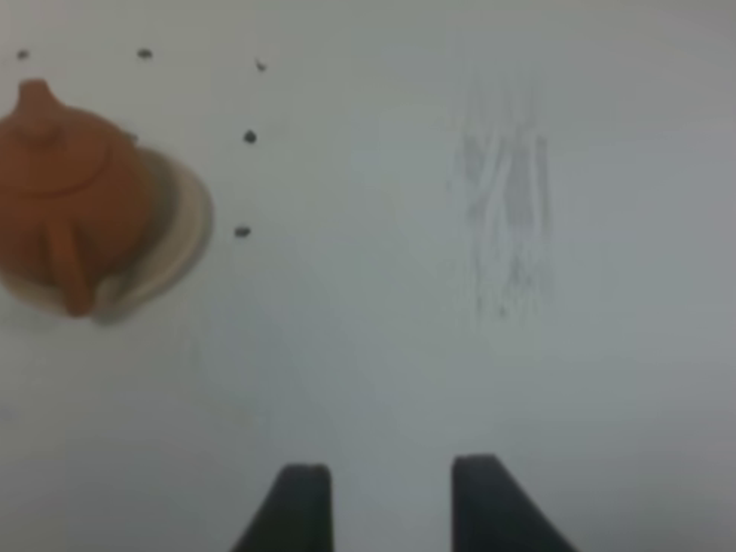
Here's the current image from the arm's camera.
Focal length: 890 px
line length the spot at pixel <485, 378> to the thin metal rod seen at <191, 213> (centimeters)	not found
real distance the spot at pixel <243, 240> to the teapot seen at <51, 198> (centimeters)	10
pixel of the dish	<180, 235>
